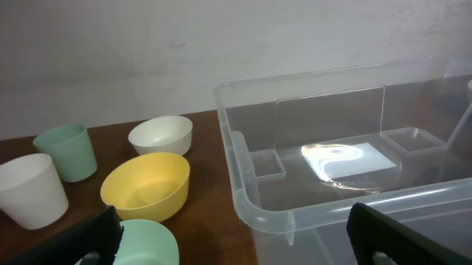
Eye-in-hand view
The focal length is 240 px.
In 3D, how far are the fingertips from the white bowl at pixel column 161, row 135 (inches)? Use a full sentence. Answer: Distance from the claw tips to the white bowl at pixel column 161, row 135 is estimated at 17.1 in.
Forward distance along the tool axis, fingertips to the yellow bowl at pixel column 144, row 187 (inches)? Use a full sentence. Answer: In the pointing direction, the distance still to close between the jaws and the yellow bowl at pixel column 144, row 187 is 8.9 in.
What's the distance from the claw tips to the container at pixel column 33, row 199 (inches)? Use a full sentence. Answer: Measured from the fingertips, the container at pixel column 33, row 199 is 13.2 in away.
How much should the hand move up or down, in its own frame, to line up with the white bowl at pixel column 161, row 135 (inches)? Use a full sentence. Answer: The up/down offset of the white bowl at pixel column 161, row 135 from the tool axis, in gripper coordinates, is 5.9 in down.
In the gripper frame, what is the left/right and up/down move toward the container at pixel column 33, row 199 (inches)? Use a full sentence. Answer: Aligning the claw with the container at pixel column 33, row 199 in gripper coordinates takes 10.2 in to the left and 5.4 in down.
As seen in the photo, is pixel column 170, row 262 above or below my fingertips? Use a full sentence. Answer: Pixel column 170, row 262 appears below the fingertips in the photo.
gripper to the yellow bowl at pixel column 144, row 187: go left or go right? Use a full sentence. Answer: From the hand's current position, the yellow bowl at pixel column 144, row 187 is to the left.
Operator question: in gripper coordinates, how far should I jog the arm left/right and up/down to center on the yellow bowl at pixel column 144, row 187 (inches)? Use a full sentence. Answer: In the gripper frame, pointing the fingers straight at the yellow bowl at pixel column 144, row 187 calls for a shift of 5.7 in to the left and 6.6 in down.
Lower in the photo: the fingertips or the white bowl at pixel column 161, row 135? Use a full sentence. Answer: The fingertips are lower in the photo.
